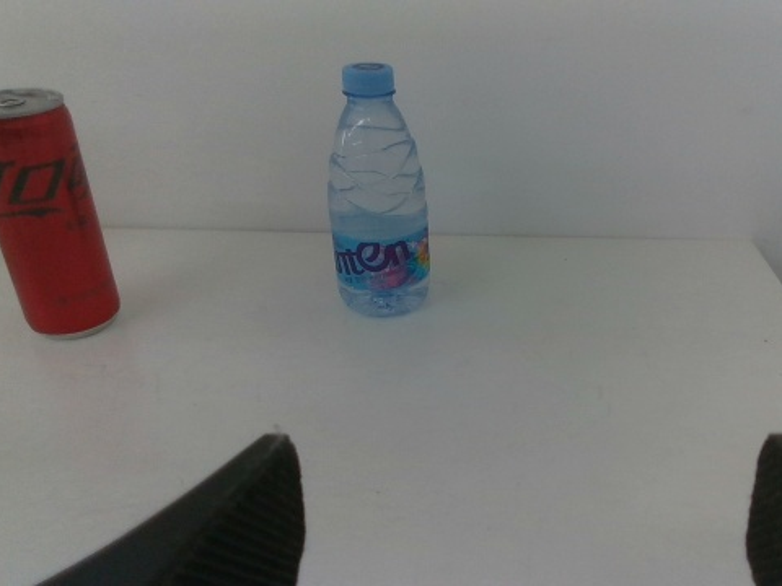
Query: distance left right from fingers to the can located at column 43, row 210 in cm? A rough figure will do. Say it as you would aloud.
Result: Twenty-seven centimetres to the left.
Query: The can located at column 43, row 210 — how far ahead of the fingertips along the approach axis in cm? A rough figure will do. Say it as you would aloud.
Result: Thirty-three centimetres.
